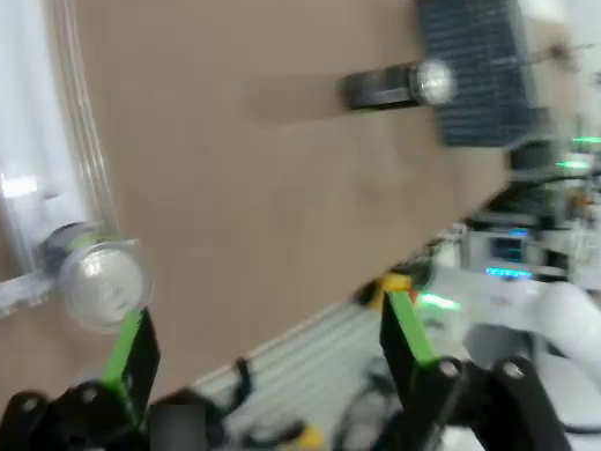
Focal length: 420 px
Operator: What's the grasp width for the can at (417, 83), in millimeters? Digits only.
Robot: 52
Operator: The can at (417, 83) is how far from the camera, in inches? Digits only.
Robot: 17.7
